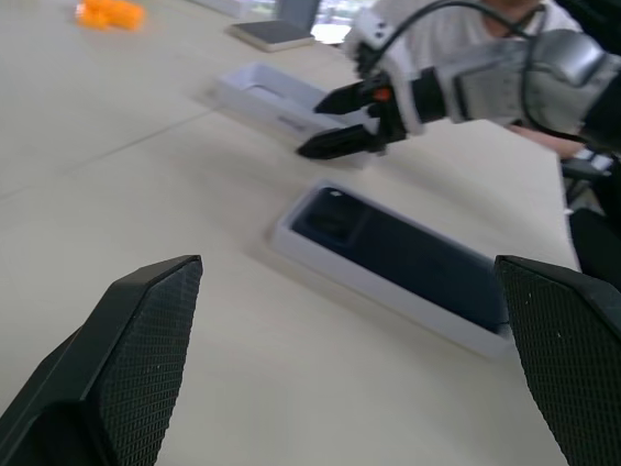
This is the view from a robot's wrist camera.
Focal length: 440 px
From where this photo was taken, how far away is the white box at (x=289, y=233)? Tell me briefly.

Approximately 11.0 in.

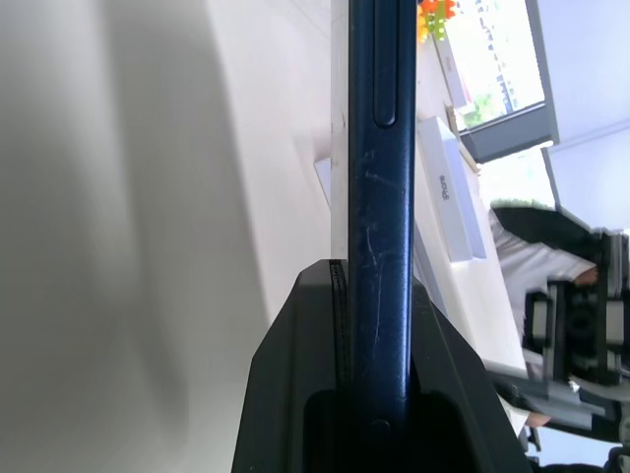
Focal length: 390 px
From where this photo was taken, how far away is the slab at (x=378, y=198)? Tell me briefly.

Approximately 2.3 in.

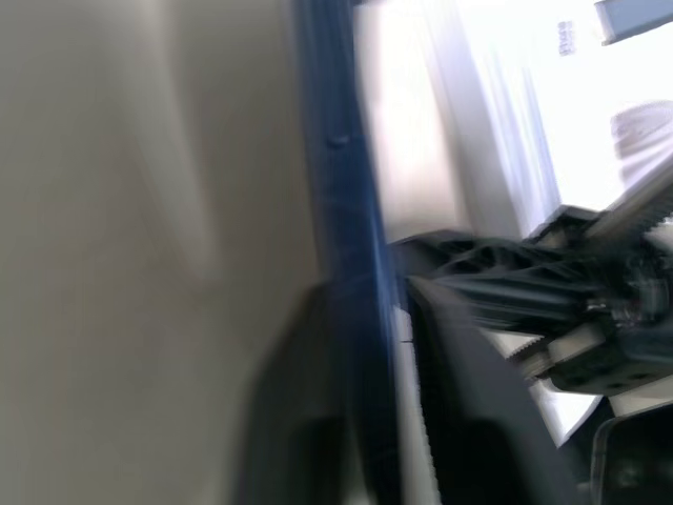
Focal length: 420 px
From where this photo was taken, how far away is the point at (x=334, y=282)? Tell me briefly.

Approximately 3.0 in.

